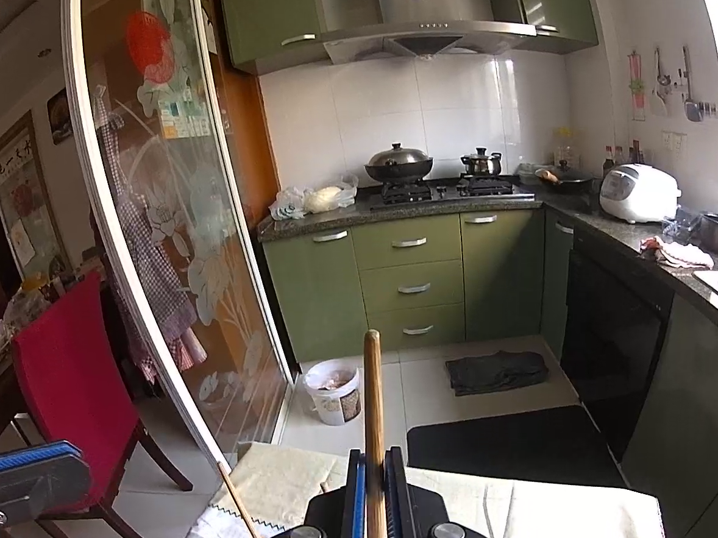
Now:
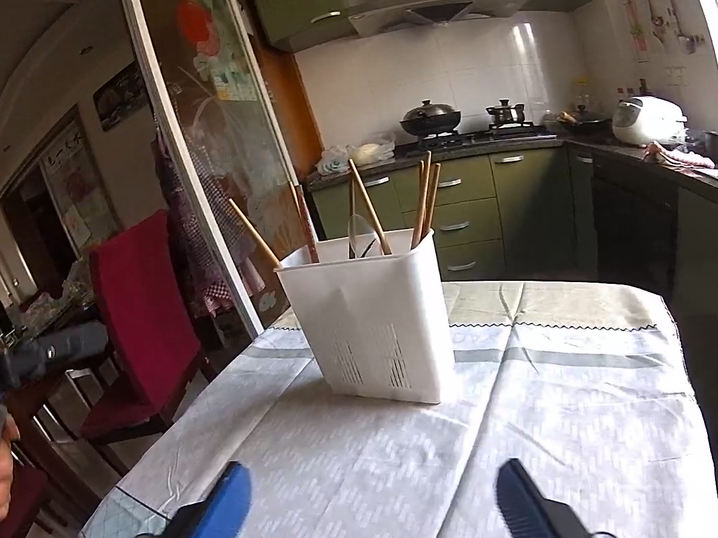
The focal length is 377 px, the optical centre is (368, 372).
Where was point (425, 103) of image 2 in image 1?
[395, 146]
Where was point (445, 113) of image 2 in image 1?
[416, 160]
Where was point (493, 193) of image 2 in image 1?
[459, 255]
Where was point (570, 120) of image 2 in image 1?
[551, 179]
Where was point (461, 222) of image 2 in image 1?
[422, 284]
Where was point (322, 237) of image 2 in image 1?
[271, 296]
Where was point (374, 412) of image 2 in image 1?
out of view
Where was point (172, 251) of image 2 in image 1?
[108, 311]
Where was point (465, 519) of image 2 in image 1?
out of view
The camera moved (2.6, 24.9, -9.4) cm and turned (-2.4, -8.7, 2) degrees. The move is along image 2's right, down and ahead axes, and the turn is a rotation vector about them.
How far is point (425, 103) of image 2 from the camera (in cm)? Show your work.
Same point in image 1: (395, 146)
Lens distortion: too large to triangulate
Depth ≈ 155.6 cm
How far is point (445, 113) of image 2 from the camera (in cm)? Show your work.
Same point in image 1: (416, 160)
Lens distortion: too large to triangulate
Depth ≈ 151.3 cm
